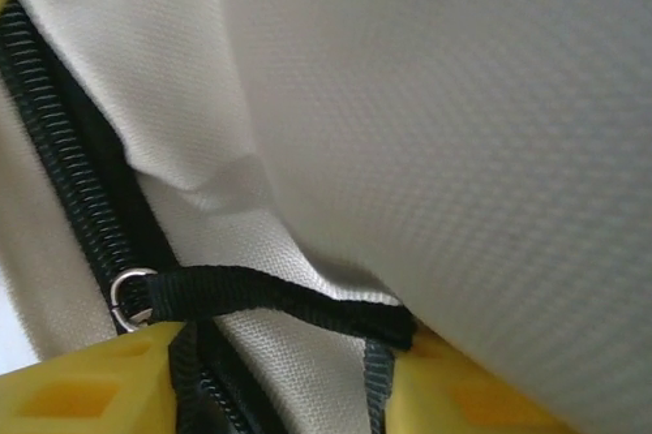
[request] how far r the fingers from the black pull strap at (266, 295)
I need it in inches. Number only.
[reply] 0.4
